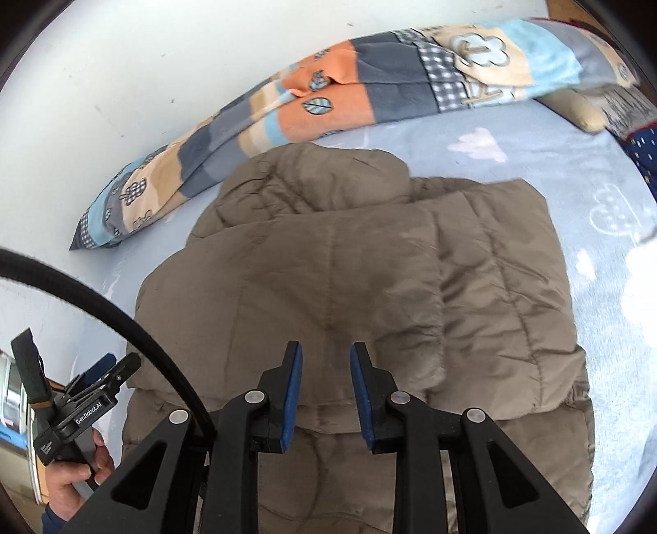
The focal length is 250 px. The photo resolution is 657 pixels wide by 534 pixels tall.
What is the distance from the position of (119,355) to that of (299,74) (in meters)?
0.668

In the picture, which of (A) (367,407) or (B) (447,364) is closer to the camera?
(A) (367,407)

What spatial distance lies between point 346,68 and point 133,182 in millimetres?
645

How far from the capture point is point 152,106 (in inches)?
26.47

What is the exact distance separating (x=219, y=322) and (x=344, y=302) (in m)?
0.097

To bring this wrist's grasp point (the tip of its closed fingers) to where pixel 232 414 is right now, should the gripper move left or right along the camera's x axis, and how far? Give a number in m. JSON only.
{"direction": "left", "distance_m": 0.030}

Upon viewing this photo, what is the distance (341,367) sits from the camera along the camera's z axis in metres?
0.143

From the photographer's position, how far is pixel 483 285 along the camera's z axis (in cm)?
13.7

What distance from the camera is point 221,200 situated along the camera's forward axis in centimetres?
29.2

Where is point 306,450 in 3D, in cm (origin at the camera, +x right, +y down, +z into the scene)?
(-1.3, 11.6, 14.8)

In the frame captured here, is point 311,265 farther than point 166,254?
No

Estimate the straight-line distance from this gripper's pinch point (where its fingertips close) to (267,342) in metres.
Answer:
0.050

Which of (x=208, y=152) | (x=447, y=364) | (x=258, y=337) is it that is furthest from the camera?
(x=208, y=152)

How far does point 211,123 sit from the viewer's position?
45.9 centimetres

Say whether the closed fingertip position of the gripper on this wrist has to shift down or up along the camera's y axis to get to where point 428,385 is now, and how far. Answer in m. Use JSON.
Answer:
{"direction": "down", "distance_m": 0.021}

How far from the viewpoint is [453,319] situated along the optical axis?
0.453 ft

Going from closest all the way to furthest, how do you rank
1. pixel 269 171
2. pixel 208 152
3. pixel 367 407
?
pixel 367 407, pixel 269 171, pixel 208 152

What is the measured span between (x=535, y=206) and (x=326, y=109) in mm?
376

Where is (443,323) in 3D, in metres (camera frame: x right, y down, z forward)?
(0.072, 0.024, 0.140)

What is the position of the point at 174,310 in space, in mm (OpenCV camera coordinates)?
(-145, 26, 212)

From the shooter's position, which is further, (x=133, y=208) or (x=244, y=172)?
(x=133, y=208)

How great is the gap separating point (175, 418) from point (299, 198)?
0.789 ft

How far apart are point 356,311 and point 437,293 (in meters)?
0.049

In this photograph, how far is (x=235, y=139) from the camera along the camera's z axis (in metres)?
0.433

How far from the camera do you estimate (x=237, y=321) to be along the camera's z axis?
0.174 metres

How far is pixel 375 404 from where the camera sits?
75 millimetres

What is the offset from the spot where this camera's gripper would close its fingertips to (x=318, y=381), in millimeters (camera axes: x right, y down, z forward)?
(-5, 24, 18)
